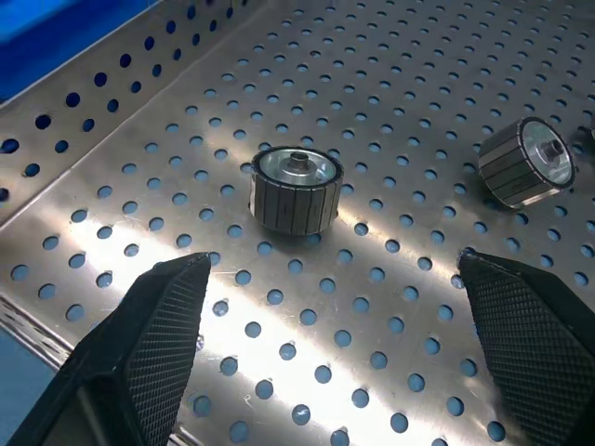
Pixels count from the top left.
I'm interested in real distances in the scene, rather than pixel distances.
What's the as-the-crow-flies distance from the spot at pixel [134, 242] to the spot at pixel [56, 46]?
About 8.3 cm.

How much more distant than the spot at pixel [475, 228] is the spot at pixel [457, 87]?
The spot at pixel [457, 87] is farther by 4.7 cm.

How far away does the spot at pixel [56, 46] sit from the point where this was shot?
Approximately 14.4 cm.

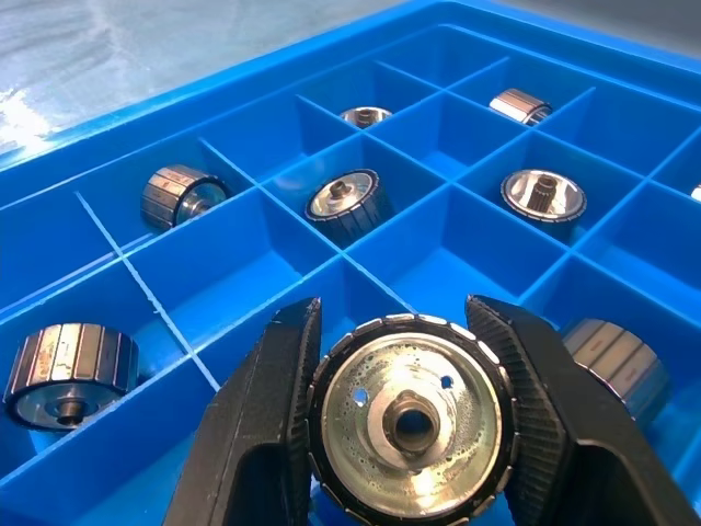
What's the as-the-crow-flies distance from the spot at pixel [290, 72] to the spot at pixel [463, 345]?
About 17.6 cm.

How much more distant than the spot at pixel [357, 223] is the spot at pixel [303, 105]?
The spot at pixel [303, 105] is farther by 4.8 cm.

How far away does the spot at pixel [290, 72] sit from the point where this was shot?
Approximately 20.9 cm.

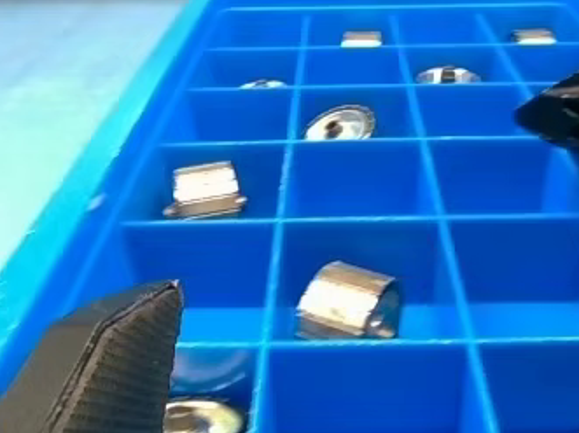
What's the as-the-crow-flies distance from the spot at pixel [511, 292] to the spot at pixel [530, 79]?
About 16.8 cm.

How much more distant than the spot at pixel [76, 238] is the spot at pixel [530, 79]?
The spot at pixel [530, 79] is farther by 16.4 cm.

How far away does the spot at pixel [266, 402] sit from the point where this was shot?
Approximately 17.1 cm.

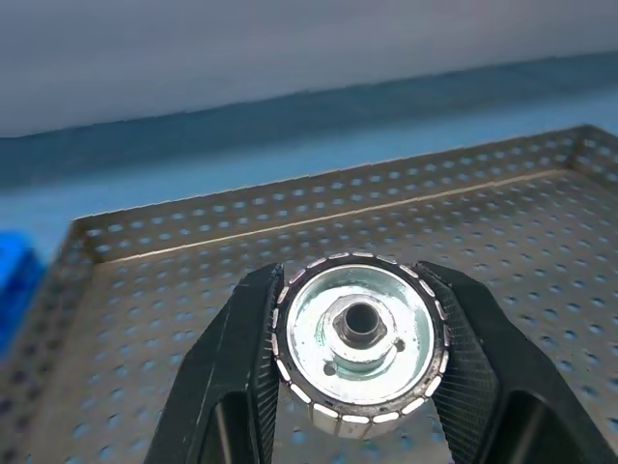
What's the as-the-crow-flies distance from the spot at pixel [549, 297] to the spot at pixel [313, 217]?
About 16.9 cm.

How much more distant than the spot at pixel [27, 420] is the spot at pixel [313, 217]?
The spot at pixel [313, 217] is farther by 12.6 cm.

How far away does the spot at pixel [555, 207] sit from the point where this was shot?
Approximately 29.1 cm.

